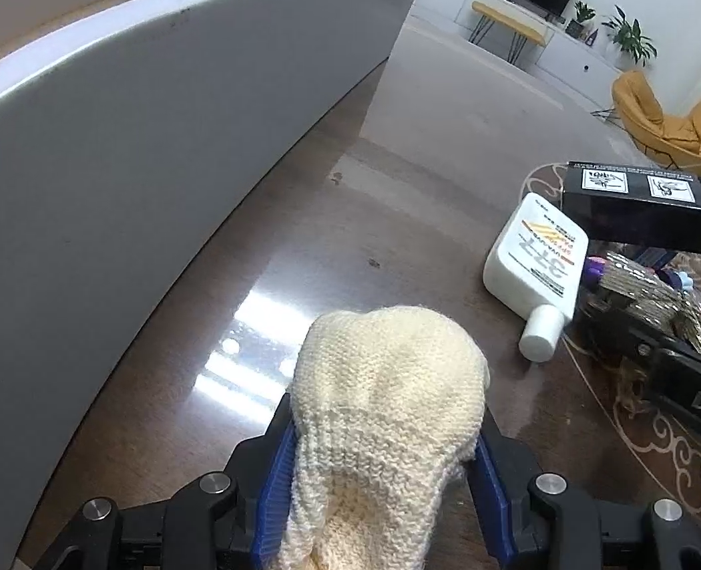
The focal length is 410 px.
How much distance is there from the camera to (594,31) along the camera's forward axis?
6.749ft

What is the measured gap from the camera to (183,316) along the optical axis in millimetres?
151

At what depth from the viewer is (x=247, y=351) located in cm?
15.1

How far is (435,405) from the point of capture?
8.8 cm

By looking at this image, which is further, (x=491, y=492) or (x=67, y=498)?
(x=67, y=498)

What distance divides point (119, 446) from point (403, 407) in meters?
0.097

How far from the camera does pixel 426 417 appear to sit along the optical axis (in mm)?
86

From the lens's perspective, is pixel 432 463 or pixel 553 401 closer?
pixel 432 463

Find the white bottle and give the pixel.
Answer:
(539, 265)

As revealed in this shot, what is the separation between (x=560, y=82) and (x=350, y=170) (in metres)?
2.747

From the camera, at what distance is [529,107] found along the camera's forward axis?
0.413 metres

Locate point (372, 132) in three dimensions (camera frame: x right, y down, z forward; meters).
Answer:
(0.014, -0.103, 0.267)

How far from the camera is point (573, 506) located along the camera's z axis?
6.0 centimetres

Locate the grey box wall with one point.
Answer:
[75, 185]

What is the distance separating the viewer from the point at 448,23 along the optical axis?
2311 mm

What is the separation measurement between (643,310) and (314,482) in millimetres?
173

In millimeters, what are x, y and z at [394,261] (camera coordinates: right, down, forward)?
(21, -11, 200)

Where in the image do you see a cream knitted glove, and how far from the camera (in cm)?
(382, 439), 8.4 cm

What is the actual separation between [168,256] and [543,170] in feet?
1.002

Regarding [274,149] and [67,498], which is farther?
[274,149]
